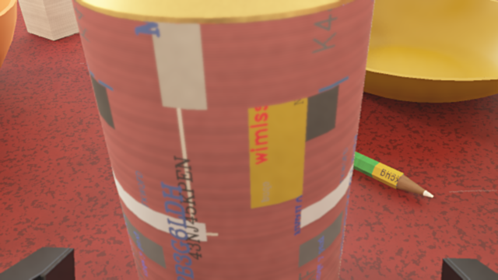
Relative move from jaws to the block in cm? Reply in plain English.
Seen from the gripper's frame, the fingertips reach the block by moving 18.3 cm left, 10.6 cm up and 27.3 cm forward.
What translation, sideways and vertical only, points the jaws at the bowl @ (x=433, y=50) in cm? Reply in plain English.
Before approaching the bowl @ (x=433, y=50), the arm must first move 13.8 cm right and 7.6 cm up.
How far ahead of the fingertips, in the direction they point, is the bowl @ (x=433, y=50) in cm? Reply in plain English.
The approach depth from the fingertips to the bowl @ (x=433, y=50) is about 23.9 cm.
